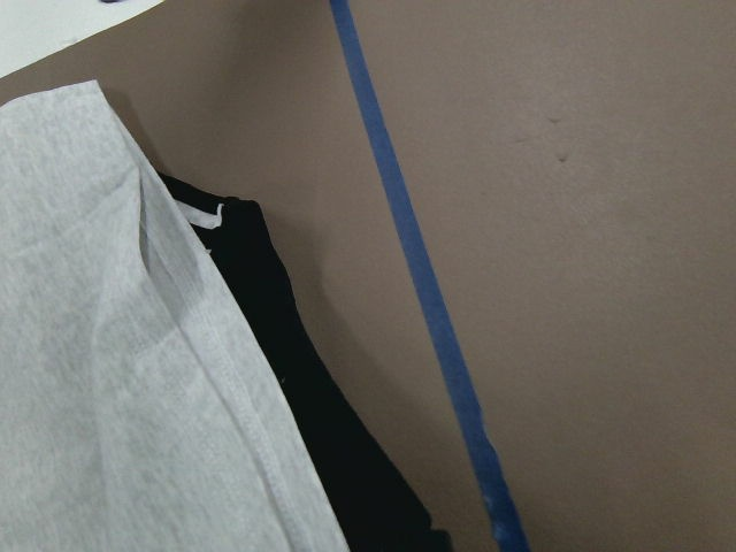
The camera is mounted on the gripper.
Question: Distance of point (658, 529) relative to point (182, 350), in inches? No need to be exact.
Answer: 8 inches

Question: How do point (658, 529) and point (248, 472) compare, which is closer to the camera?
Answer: point (658, 529)

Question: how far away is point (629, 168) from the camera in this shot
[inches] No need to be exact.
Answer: 9 inches

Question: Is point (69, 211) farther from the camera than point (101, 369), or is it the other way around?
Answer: point (69, 211)

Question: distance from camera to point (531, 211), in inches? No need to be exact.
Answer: 9 inches

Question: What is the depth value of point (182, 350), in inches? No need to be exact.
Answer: 9 inches

